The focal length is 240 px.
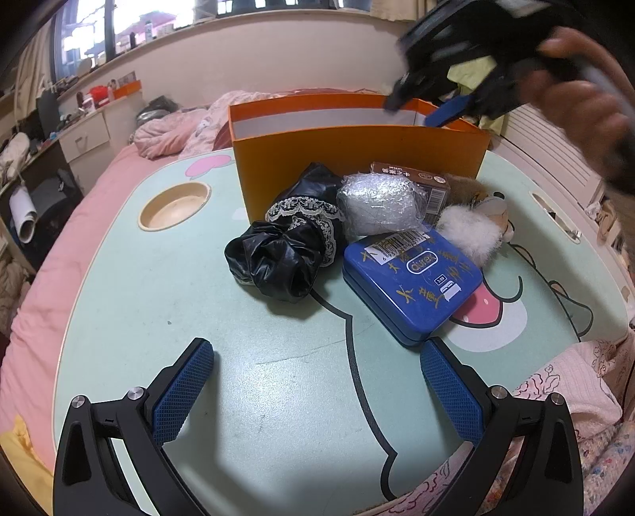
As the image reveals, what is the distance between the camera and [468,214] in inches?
5.56

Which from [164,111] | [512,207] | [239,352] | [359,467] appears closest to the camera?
[359,467]

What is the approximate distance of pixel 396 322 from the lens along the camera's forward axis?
0.359 feet

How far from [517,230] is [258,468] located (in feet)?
0.887

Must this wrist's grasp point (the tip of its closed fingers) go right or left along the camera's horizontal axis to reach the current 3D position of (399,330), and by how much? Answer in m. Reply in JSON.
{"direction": "right", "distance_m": 0.038}

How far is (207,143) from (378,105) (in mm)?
528

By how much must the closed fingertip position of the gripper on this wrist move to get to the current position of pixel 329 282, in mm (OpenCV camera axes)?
(6, -27, 9)

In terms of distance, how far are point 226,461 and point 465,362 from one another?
124mm

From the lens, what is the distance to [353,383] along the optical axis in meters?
0.102

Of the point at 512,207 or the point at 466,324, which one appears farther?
the point at 512,207

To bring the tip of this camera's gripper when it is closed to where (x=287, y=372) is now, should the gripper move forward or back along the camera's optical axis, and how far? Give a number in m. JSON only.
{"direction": "back", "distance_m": 0.025}

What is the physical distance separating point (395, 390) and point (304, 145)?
0.475ft

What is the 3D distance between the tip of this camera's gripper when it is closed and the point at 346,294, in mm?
26

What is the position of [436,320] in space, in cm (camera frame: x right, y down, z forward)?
(5.3, 2.3, 10.0)

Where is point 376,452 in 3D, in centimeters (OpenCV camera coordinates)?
(2.4, 7.7, 8.0)

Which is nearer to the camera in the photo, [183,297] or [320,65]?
[183,297]

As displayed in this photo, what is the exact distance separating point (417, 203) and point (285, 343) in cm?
9.8

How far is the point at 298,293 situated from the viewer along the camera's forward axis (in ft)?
0.390

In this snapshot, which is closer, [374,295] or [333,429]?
[333,429]

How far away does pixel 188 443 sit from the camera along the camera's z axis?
0.258ft

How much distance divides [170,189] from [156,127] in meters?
0.886

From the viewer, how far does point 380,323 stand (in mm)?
122

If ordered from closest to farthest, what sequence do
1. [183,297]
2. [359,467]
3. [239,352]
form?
[359,467]
[239,352]
[183,297]

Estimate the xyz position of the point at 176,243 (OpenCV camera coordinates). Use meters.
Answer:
(-0.108, -0.019, 0.163)

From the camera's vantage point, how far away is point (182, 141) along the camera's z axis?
27.97 inches

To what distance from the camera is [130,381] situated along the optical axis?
0.307 ft

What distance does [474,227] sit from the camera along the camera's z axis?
0.439ft
